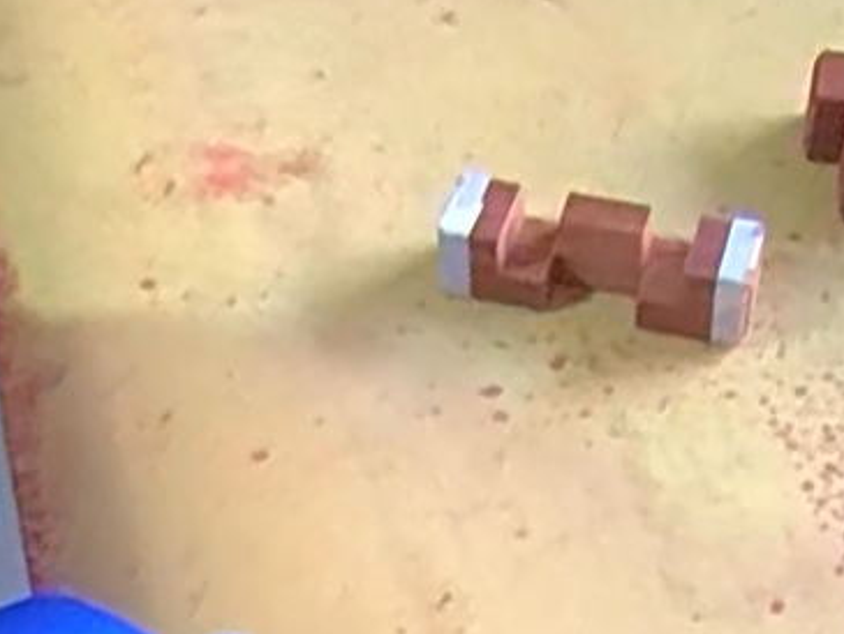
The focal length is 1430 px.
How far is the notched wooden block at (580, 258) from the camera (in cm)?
35.7
